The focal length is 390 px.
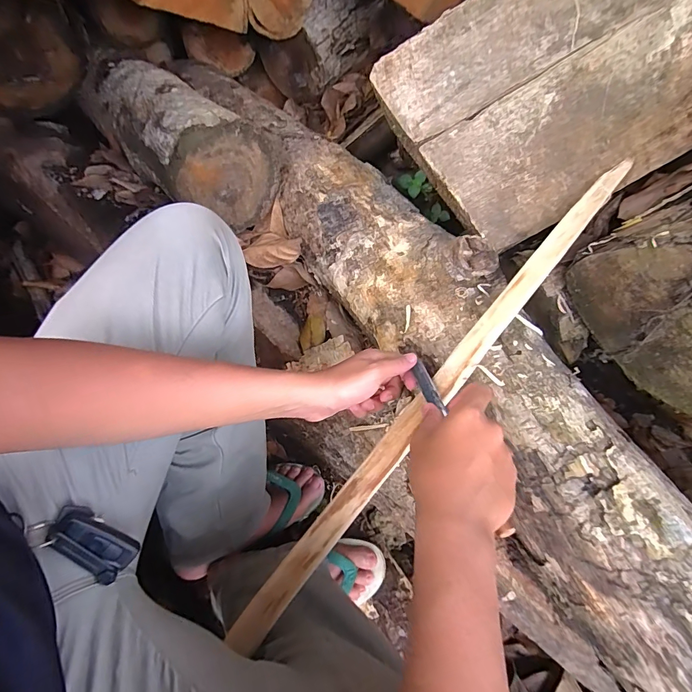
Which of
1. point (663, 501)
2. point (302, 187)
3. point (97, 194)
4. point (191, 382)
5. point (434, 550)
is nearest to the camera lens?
point (434, 550)

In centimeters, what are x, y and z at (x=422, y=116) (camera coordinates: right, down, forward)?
(9.7, -29.4, 49.8)

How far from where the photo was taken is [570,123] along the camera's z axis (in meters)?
0.491

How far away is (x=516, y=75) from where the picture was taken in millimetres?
482

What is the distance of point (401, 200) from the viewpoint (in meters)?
0.627

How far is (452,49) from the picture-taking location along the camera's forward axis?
1.581 ft

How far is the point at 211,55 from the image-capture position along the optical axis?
3.523ft

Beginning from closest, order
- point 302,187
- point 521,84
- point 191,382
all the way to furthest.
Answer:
point 191,382 → point 521,84 → point 302,187

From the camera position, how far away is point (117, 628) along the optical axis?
1.069 feet

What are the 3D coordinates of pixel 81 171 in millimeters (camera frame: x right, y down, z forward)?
(-528, -348, 777)

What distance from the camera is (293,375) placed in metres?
0.385

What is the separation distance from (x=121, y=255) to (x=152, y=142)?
1.172 ft

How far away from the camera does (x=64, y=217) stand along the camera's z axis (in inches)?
30.64

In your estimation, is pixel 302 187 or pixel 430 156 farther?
pixel 302 187

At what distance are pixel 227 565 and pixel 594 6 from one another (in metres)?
0.853

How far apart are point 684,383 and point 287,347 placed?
0.589 m

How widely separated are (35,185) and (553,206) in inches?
36.58

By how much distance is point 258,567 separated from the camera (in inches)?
20.07

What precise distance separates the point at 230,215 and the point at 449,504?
0.585m

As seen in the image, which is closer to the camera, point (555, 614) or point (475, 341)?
point (475, 341)

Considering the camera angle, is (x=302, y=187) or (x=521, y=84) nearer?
(x=521, y=84)

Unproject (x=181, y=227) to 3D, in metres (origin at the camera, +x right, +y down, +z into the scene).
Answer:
(-0.180, -0.129, 0.424)

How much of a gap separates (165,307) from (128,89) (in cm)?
60.0
